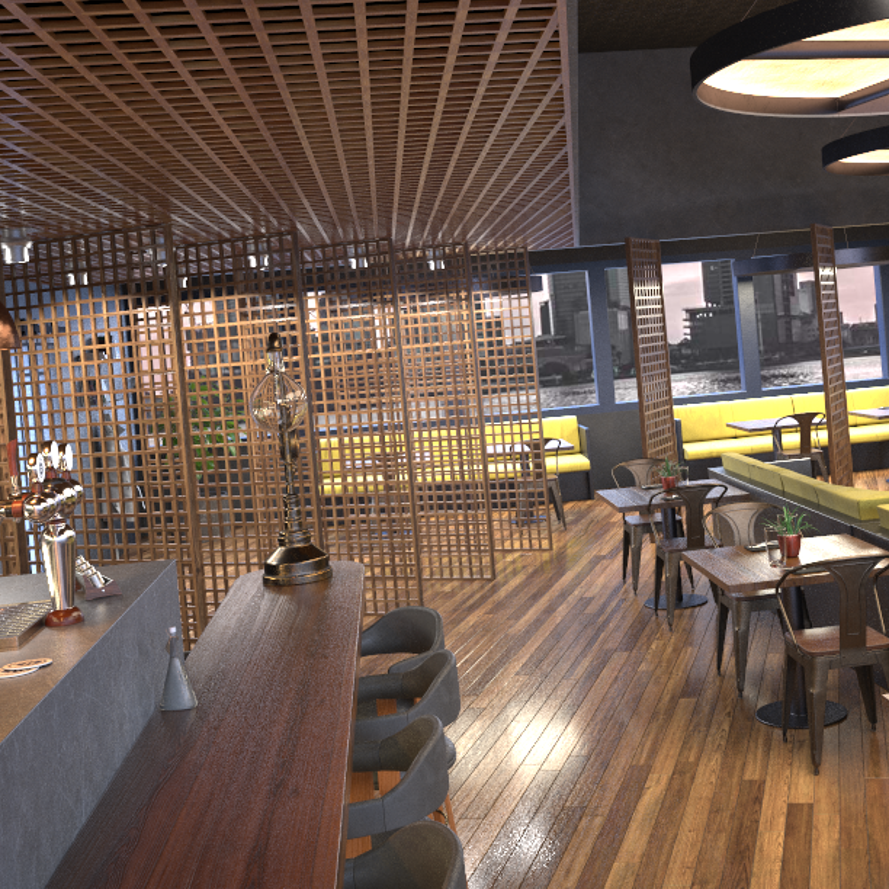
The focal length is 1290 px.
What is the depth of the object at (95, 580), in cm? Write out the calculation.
Opposite edges: (75, 559), (119, 594)
Real size ≈ 14.5 cm
Size in the image = √((119 - 75)² + (594 - 559)²) = 56 px
Distance from the camera = focal length · real size / size in the image = 1290 · 14.5 / 56 = 334.0 cm
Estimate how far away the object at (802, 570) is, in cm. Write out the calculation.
Opposite edges: (779, 571), (825, 568)
Real size ≈ 21.2 cm
Size in the image = √((825 - 779)² + (571 - 568)²) = 46 px
Distance from the camera = focal length · real size / size in the image = 1290 · 21.2 / 46 = 594.5 cm
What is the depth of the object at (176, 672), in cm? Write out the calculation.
Opposite edges: (174, 627), (174, 711)
Real size ≈ 21.4 cm
Size in the image = 711 - 627 = 84 px
Distance from the camera = focal length · real size / size in the image = 1290 · 21.4 / 84 = 328.6 cm
